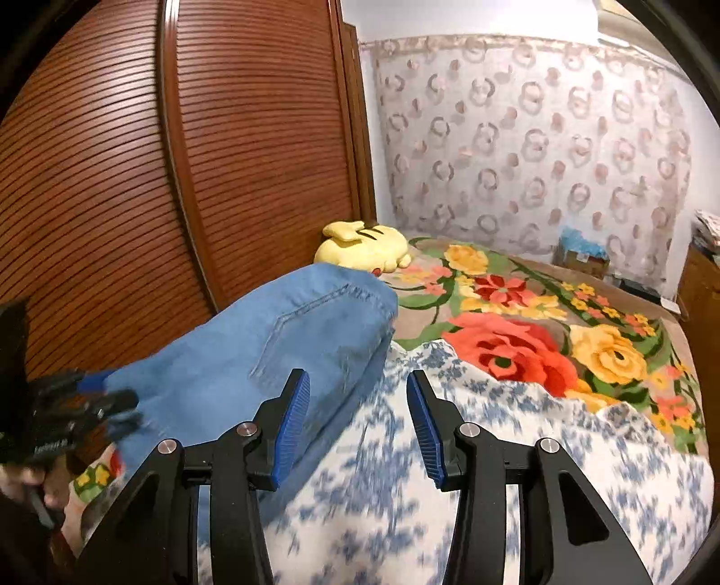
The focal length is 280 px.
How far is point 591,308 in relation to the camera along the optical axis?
2.367 feet

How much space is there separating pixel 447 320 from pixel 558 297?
17.80 inches

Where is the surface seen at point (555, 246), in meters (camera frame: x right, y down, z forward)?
(1.168, -0.370, 1.367)

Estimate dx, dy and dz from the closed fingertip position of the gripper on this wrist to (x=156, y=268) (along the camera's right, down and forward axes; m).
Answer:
(-0.471, -0.130, 0.408)

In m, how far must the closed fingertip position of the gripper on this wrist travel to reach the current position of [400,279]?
0.803

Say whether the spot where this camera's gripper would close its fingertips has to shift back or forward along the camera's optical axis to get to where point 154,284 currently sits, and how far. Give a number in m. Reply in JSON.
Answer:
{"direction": "forward", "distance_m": 0.412}

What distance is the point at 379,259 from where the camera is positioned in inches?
35.06

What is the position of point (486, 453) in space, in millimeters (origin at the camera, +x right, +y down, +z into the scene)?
(33, 38, 62)

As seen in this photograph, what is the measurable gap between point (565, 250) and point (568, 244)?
5.9 centimetres

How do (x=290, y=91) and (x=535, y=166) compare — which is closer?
(x=290, y=91)

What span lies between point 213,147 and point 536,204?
1.601m

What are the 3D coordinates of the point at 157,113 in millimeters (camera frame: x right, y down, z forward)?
(-457, -443, 405)

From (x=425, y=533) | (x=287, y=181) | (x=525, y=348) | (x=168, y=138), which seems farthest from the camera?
(x=287, y=181)

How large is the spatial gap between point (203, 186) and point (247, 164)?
0.478 ft

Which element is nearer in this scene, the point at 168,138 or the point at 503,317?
the point at 168,138

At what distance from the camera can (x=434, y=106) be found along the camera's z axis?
1.371 m

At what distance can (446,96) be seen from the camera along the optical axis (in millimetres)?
1292

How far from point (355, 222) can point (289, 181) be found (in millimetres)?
329

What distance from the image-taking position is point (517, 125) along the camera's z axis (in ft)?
3.828

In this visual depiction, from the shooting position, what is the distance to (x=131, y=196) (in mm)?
436

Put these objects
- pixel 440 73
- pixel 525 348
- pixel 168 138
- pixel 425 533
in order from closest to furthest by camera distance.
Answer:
1. pixel 425 533
2. pixel 168 138
3. pixel 525 348
4. pixel 440 73

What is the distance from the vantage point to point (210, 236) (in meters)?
0.619

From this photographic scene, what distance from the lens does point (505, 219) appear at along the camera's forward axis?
4.887 feet

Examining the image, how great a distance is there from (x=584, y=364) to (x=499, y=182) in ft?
4.153

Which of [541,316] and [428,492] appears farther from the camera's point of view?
[541,316]

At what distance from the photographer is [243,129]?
59.4 cm

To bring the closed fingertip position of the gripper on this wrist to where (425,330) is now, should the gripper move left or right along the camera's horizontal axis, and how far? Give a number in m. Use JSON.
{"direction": "right", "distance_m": 0.164}
